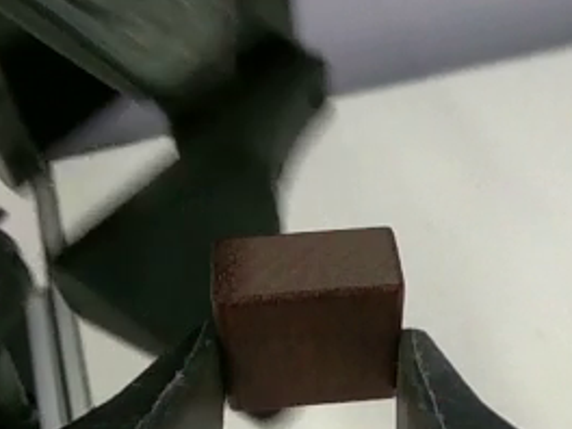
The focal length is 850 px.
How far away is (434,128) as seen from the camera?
2.242ft

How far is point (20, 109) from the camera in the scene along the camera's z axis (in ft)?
0.641

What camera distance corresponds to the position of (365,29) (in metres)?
0.752

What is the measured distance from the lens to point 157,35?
0.116 m

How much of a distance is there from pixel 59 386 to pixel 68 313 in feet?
0.188

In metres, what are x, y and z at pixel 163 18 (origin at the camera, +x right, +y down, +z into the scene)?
(-0.016, -0.026, 0.117)

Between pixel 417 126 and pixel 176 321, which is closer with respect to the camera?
pixel 176 321

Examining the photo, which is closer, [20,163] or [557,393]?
[20,163]

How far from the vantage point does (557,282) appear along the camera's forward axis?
547 mm

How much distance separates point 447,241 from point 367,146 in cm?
12.4

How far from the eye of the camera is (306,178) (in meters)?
0.649

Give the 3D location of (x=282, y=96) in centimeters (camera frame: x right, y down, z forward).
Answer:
(-0.1, -3.3, 24.0)

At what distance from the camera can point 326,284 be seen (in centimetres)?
13.4

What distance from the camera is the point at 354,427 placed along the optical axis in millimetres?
477

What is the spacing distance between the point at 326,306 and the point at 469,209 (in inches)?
19.30

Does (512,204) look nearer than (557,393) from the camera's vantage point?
No

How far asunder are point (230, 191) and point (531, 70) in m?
0.583

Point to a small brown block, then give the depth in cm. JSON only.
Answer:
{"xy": [306, 308], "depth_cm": 13.4}
